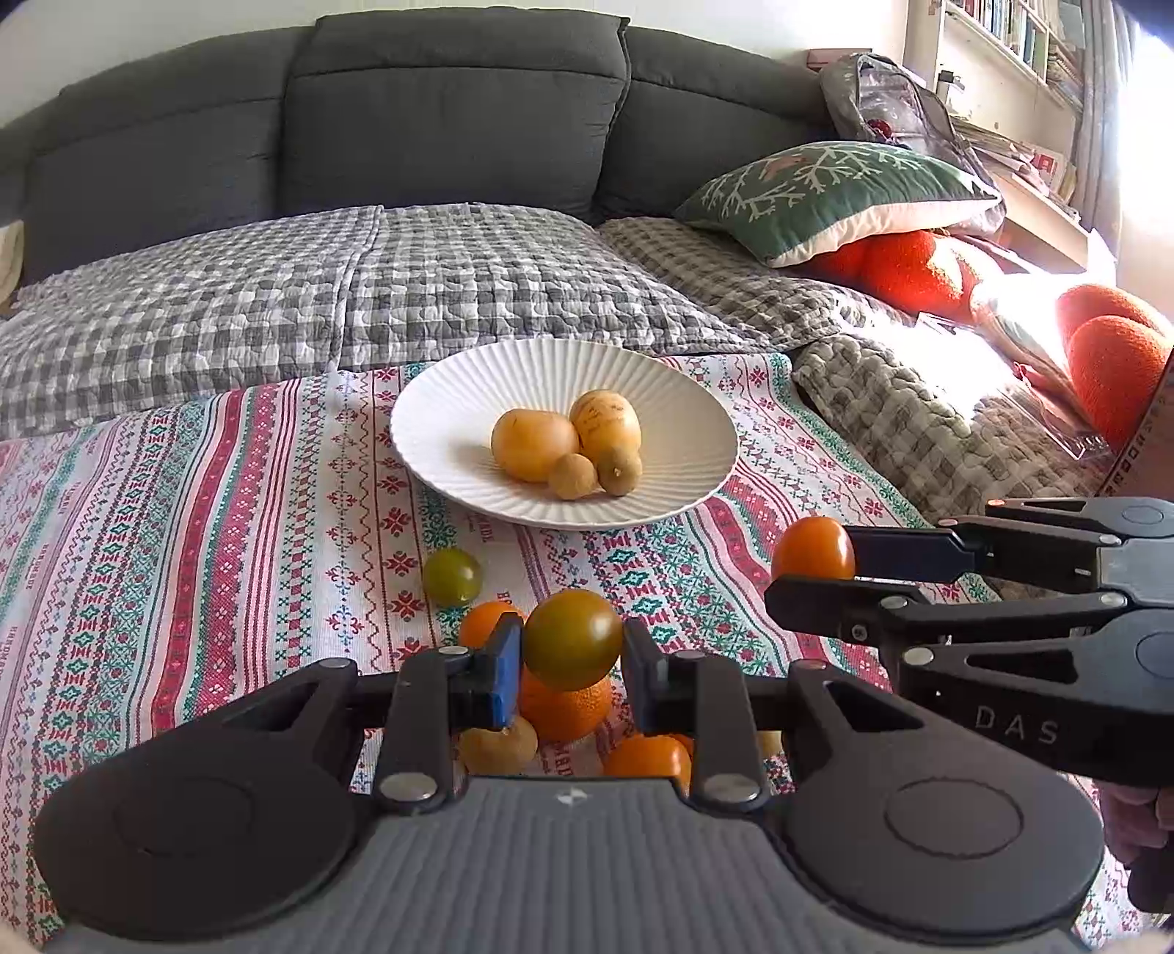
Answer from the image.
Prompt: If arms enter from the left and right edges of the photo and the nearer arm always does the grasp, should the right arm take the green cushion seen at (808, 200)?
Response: yes

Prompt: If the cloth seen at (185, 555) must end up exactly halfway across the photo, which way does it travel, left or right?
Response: right

